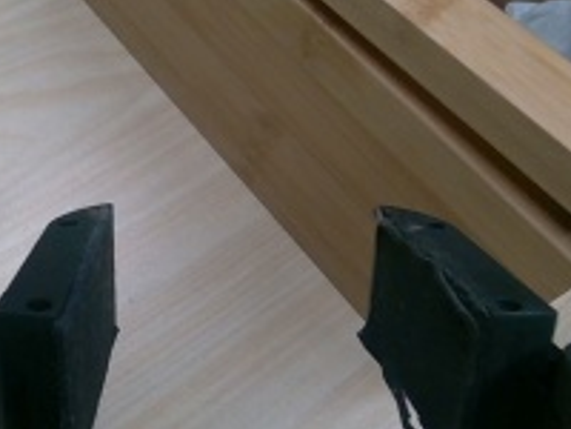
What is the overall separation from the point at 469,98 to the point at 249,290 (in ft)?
0.298

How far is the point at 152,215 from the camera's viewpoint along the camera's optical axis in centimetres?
20.3

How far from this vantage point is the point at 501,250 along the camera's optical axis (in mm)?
152

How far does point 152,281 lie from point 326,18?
0.301 ft

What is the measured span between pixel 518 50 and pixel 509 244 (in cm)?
4.3

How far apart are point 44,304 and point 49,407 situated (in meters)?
0.012

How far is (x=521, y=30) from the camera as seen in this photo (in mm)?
149

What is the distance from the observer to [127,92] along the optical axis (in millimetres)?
229

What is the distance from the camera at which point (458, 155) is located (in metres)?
0.149

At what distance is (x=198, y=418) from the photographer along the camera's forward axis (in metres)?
0.171

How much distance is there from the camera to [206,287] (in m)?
0.194

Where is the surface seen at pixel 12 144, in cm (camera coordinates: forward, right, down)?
(20.3, -9.4, -2.4)

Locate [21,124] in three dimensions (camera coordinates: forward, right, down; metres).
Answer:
(0.208, -0.093, -0.032)

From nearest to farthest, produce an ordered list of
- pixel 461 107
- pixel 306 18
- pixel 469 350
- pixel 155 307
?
pixel 469 350
pixel 461 107
pixel 306 18
pixel 155 307

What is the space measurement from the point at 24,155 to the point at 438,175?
5.25 inches

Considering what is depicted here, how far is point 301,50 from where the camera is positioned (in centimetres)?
17.0

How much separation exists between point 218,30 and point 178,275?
0.255 feet

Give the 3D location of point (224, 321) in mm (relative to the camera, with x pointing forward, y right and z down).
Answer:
(189, -19, 33)

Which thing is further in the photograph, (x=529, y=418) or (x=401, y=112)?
(x=401, y=112)

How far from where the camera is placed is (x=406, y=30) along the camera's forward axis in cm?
14.3

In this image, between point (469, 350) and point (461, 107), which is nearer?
point (469, 350)

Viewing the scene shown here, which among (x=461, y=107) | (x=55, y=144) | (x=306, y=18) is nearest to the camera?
(x=461, y=107)

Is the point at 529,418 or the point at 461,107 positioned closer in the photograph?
the point at 529,418
